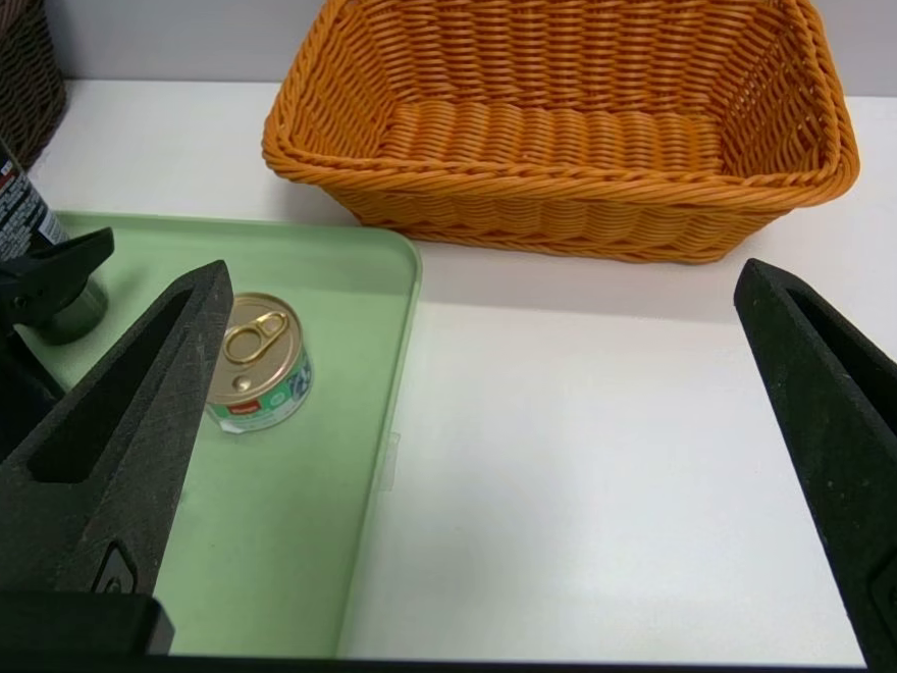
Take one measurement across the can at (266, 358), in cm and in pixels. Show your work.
Physical size ≈ 6.9 cm
Edge pixels: (248, 432), (281, 300)
Size in the image = √((281 - 248)² + (432 - 300)²) = 136 px
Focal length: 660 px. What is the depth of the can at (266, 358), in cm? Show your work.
Distance = focal length × physical size / size in the image = 660 × 6.9 / 136 = 33.5 cm
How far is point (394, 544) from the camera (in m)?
0.30
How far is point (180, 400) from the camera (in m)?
0.10
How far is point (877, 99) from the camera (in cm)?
45.8
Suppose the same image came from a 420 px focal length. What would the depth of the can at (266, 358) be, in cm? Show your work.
Distance = focal length × physical size / size in the image = 420 × 6.9 / 136 = 21.3 cm
